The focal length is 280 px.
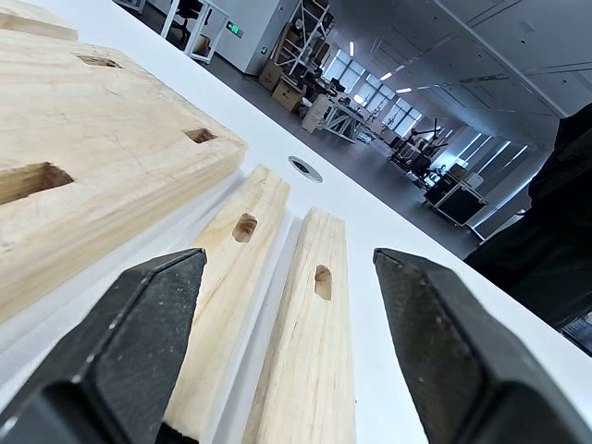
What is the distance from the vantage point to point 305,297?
0.14 metres

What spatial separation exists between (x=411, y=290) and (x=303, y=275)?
0.09m

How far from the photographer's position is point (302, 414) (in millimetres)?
95

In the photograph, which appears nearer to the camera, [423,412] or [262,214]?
[423,412]

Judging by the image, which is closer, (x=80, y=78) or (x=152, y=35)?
(x=80, y=78)

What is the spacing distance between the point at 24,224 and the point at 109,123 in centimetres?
8.8

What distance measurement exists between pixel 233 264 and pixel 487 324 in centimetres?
9.9

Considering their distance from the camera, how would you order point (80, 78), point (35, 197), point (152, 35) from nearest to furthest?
1. point (35, 197)
2. point (80, 78)
3. point (152, 35)

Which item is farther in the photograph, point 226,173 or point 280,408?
point 226,173

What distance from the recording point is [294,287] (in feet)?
0.48

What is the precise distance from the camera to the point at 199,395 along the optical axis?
0.09 meters

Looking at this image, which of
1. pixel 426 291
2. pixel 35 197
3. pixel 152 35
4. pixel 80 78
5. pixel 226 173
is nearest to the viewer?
pixel 426 291

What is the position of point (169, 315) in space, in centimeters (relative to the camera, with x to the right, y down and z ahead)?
(-3.3, 2.0, 7.6)

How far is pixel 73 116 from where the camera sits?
0.14 m

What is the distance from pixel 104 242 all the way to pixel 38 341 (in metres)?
0.04

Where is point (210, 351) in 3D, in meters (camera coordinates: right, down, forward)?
(-0.028, 0.037, 0.095)

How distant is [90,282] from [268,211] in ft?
0.35

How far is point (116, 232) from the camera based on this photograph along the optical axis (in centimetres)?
11.6

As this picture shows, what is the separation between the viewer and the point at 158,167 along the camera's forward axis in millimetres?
144

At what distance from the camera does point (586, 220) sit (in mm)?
806

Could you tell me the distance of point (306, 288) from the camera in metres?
0.15

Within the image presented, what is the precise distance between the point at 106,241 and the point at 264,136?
0.32m

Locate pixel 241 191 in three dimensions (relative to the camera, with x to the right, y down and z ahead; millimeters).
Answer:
(-34, -34, 190)
